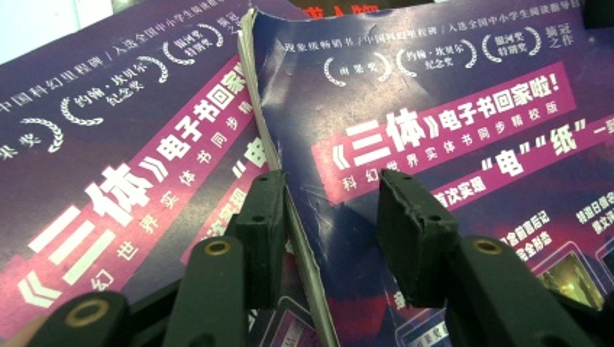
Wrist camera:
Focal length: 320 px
What is the depth value of the surface at <42, 166>? -> 9.4 centimetres, roughly.
Which is farther away in this picture, the surface at <125, 155> or the surface at <209, 88>? -> The surface at <209, 88>, by depth.
The surface at <406, 165>: less than 7 centimetres from camera? True or false? -> false
What depth does the camera see the surface at <375, 70> at? -> It's roughly 12.2 centimetres from the lens.
Does the surface at <73, 295> appear deeper in the image than the surface at <559, 54>? True or false? -> false
I need the actual distance from the surface at <209, 88> to the surface at <375, 70>, not the on-screen one. -> roughly 6.7 centimetres
What's the distance between the surface at <125, 155> and the surface at <406, 165>? -> approx 9.5 centimetres
